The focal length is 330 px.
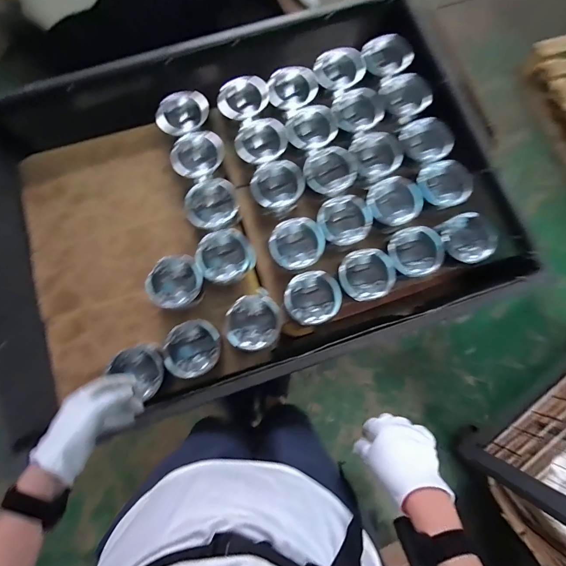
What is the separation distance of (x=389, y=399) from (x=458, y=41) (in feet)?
5.347

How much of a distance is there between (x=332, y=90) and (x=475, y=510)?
148.8cm

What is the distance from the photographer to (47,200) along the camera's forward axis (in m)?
0.777

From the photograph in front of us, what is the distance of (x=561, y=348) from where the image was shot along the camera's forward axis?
1.255 m

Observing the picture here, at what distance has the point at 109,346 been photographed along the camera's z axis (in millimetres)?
731

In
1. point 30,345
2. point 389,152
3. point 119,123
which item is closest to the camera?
point 389,152

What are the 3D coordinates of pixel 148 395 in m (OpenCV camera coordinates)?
(-0.269, 0.220, 0.651)

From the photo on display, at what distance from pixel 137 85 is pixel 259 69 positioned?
510mm

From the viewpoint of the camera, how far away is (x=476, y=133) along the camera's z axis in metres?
0.737

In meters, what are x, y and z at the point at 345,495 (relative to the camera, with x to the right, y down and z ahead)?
(0.083, 0.284, 0.468)

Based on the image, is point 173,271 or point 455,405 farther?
point 455,405

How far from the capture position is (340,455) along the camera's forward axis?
1184 millimetres

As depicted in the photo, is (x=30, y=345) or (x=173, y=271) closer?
(x=173, y=271)

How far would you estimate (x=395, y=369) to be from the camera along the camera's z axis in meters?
1.291

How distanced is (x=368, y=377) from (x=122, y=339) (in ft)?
3.023

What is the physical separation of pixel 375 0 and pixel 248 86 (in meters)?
0.368

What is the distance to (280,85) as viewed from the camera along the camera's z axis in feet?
2.592

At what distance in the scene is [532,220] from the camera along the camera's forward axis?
1.361m

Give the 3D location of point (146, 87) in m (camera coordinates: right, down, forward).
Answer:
(-0.485, -0.695, 1.084)

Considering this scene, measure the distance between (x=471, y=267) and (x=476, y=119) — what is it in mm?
335

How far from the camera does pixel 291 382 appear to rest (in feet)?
4.193

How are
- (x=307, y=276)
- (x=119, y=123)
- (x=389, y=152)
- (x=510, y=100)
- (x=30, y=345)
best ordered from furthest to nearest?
(x=510, y=100) → (x=30, y=345) → (x=119, y=123) → (x=389, y=152) → (x=307, y=276)

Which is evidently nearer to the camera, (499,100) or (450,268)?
(450,268)
